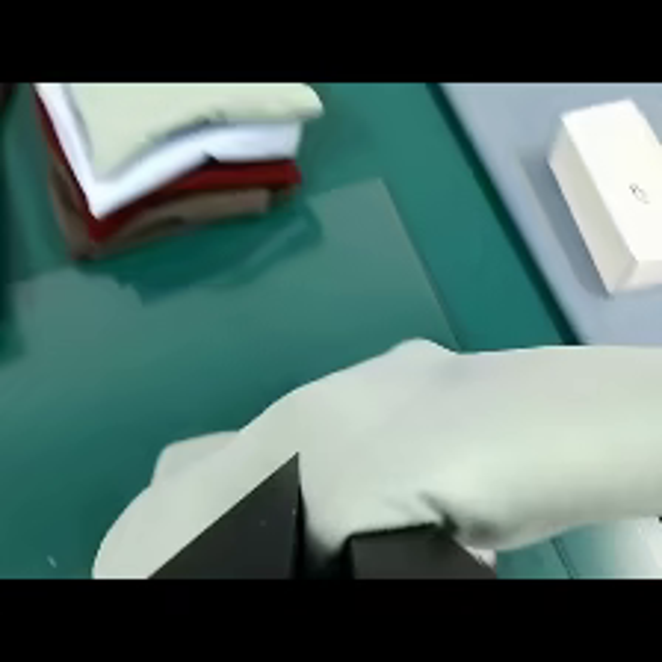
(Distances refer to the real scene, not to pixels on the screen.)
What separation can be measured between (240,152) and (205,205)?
54 mm

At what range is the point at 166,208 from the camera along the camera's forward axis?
1.850 ft

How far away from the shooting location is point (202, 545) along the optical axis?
0.116 metres

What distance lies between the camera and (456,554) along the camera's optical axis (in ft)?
0.361

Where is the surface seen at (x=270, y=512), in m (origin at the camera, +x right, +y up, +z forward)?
(-0.003, -0.028, 0.129)

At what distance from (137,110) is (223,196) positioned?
94 mm

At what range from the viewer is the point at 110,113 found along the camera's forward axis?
53.8 cm

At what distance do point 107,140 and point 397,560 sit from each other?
0.495 metres

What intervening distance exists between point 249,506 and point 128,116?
476 millimetres

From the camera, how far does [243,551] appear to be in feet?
0.371

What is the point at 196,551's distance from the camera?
4.48 inches

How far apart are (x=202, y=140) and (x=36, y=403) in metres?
0.243

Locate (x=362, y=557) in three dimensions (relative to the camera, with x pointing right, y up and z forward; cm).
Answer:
(1.3, -3.3, 11.7)

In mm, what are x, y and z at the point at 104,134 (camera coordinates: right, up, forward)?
(-143, 183, 531)

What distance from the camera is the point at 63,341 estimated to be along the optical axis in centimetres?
55.0

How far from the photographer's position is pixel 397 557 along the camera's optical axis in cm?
11.0

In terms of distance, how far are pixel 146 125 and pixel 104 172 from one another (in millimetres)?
49

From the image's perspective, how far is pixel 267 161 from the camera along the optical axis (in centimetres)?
57.0
